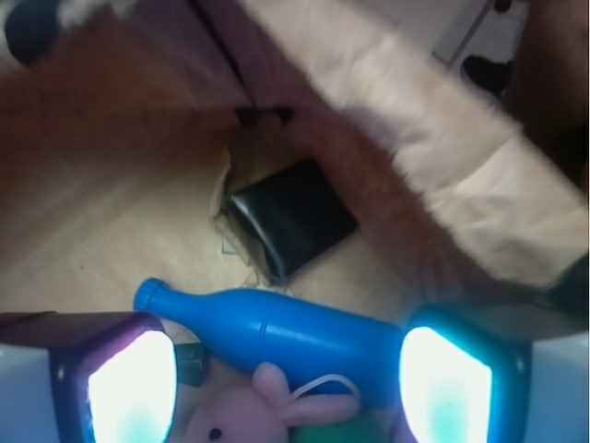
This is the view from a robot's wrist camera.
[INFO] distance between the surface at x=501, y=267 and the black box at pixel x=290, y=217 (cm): 8
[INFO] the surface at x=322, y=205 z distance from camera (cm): 13
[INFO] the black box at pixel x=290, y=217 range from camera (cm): 13
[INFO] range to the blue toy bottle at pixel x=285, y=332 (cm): 11
